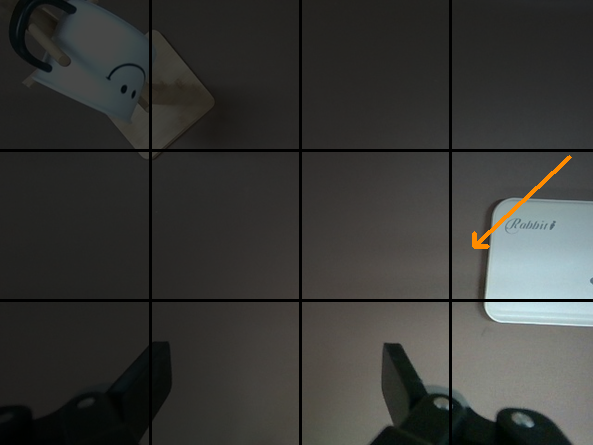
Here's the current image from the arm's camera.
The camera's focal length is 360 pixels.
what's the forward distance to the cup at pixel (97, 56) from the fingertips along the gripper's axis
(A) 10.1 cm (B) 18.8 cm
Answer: (B) 18.8 cm
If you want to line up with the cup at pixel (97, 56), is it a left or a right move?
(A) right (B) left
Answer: (B) left
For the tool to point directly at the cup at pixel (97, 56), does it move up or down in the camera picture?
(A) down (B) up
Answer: (B) up
